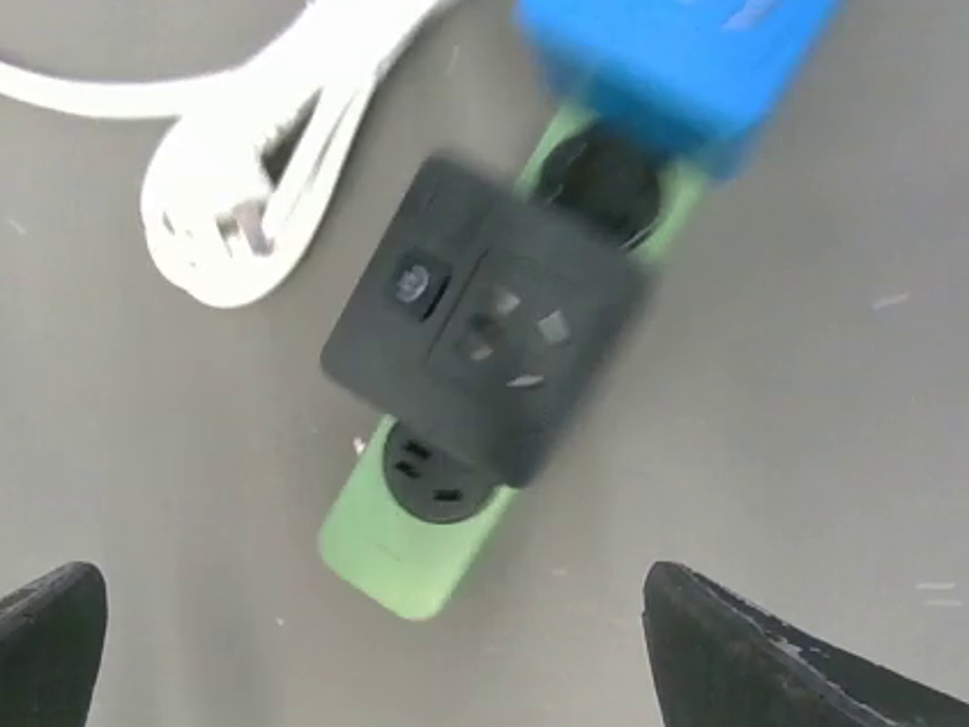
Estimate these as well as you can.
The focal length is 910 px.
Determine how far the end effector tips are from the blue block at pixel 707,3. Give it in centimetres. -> The gap from the gripper tips to the blue block at pixel 707,3 is around 14.3 cm.
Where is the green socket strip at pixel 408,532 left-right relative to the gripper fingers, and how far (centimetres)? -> With respect to the gripper tips, the lateral displacement of the green socket strip at pixel 408,532 is 0.8 cm to the right.
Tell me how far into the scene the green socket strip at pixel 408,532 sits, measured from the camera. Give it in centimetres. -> The camera sees the green socket strip at pixel 408,532 at a depth of 28.2 cm.
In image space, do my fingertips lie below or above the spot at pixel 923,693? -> In the shot, the fingertips are above the spot at pixel 923,693.
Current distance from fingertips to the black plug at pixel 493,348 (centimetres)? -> The black plug at pixel 493,348 lies roughly 7.9 cm from the fingertips.
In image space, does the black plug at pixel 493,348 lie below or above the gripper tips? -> The black plug at pixel 493,348 appears above the gripper tips in the photo.
